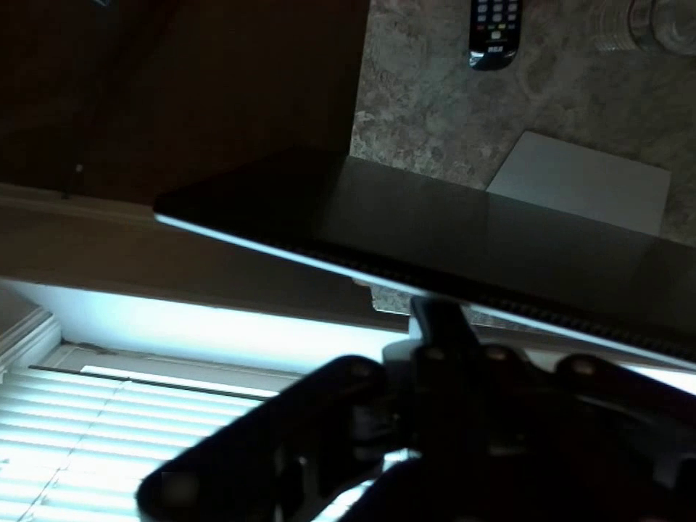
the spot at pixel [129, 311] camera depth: 709 millimetres
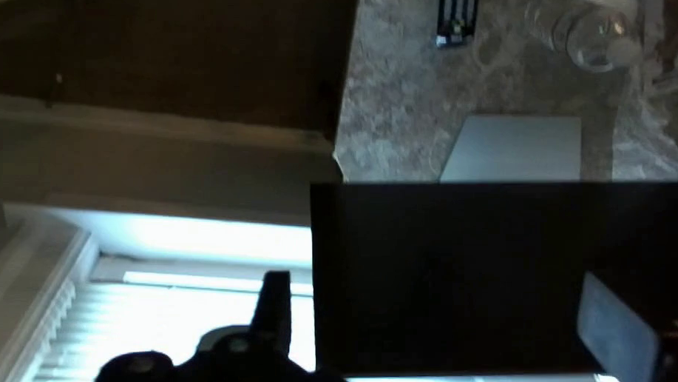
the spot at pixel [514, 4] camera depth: 706 millimetres
